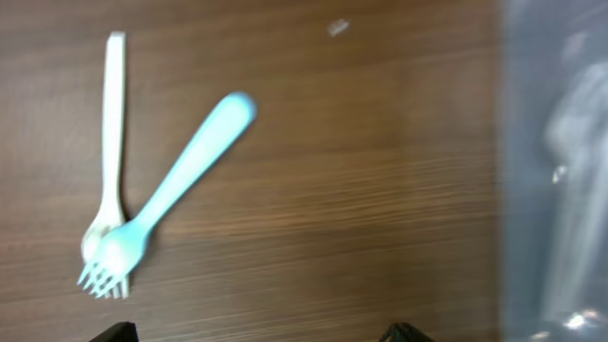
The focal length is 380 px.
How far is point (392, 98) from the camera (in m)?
0.237
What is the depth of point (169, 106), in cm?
23.4
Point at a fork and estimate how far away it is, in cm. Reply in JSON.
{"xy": [121, 249], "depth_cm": 22.7}
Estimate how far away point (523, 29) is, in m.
0.231
